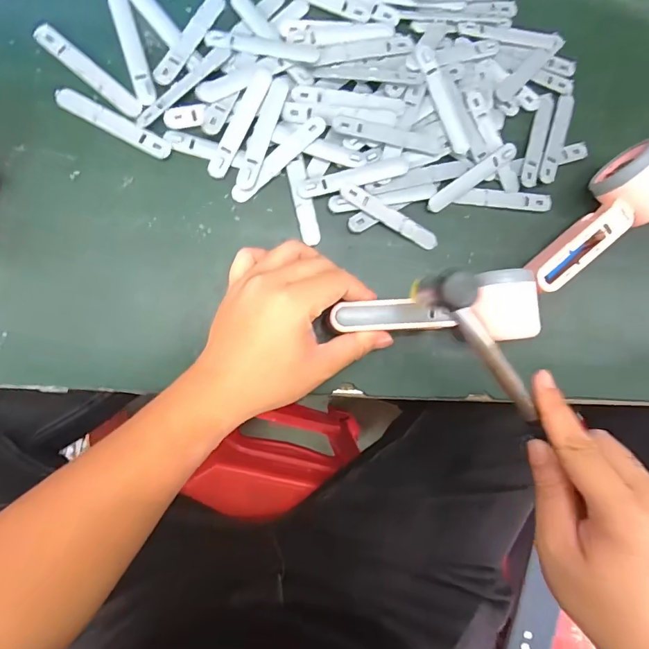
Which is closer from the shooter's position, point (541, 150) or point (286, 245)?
point (286, 245)

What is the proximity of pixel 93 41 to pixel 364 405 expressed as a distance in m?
0.935

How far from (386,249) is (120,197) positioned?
221 mm

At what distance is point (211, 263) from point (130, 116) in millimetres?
133

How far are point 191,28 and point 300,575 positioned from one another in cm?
50.4

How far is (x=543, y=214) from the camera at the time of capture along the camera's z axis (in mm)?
389

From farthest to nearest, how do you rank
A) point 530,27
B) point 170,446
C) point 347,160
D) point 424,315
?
point 530,27 > point 347,160 > point 424,315 > point 170,446

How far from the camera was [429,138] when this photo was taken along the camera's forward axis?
1.193 feet

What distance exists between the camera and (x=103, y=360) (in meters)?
0.331

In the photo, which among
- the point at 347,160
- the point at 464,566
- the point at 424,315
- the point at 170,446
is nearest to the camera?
the point at 170,446

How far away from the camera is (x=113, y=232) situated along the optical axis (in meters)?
0.337

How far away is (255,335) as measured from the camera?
10.98 inches

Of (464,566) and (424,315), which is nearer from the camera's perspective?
(424,315)

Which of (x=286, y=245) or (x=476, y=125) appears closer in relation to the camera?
(x=286, y=245)

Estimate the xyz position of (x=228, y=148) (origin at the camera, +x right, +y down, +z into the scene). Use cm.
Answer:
(-7.8, -14.2, 34.4)

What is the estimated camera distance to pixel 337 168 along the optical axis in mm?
362

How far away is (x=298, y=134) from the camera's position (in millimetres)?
351

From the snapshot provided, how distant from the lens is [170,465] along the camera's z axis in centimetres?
27.7

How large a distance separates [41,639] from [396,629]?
274 mm

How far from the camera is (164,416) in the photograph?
11.18 inches

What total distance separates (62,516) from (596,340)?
0.462 m

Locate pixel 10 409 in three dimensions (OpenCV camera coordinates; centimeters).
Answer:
(-32.5, 8.8, 44.0)

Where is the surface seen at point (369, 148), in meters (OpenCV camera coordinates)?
(0.038, -0.150, 0.362)
